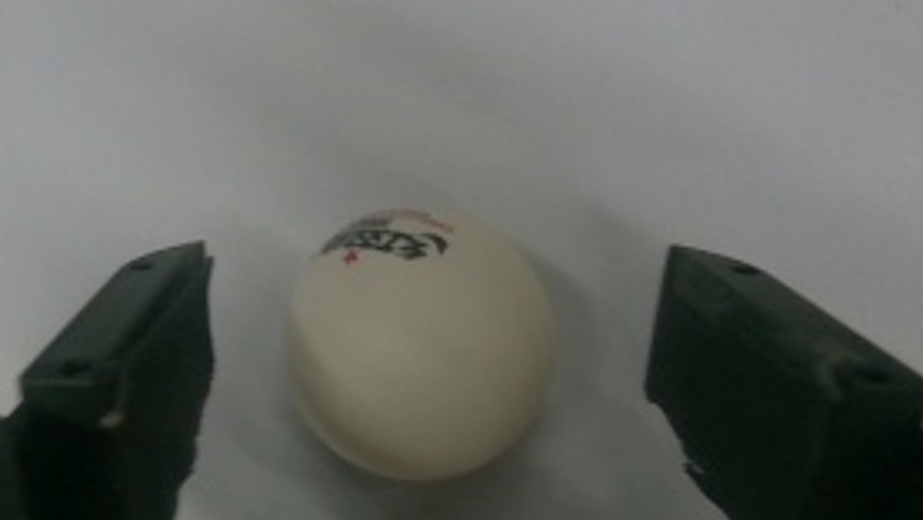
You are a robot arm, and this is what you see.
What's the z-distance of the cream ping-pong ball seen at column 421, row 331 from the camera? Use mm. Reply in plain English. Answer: Relative to the camera, the cream ping-pong ball seen at column 421, row 331 sits at a depth of 92 mm.
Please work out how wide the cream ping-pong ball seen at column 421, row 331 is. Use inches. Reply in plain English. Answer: Measured across, the cream ping-pong ball seen at column 421, row 331 comes to 1.5 in.
